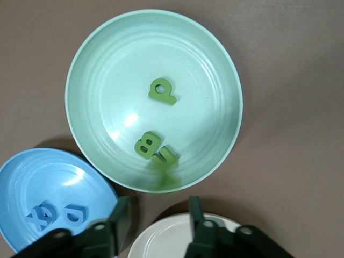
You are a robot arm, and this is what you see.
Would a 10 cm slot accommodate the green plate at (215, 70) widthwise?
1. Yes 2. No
2.
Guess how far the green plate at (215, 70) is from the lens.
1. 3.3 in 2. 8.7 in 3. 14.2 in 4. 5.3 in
2.
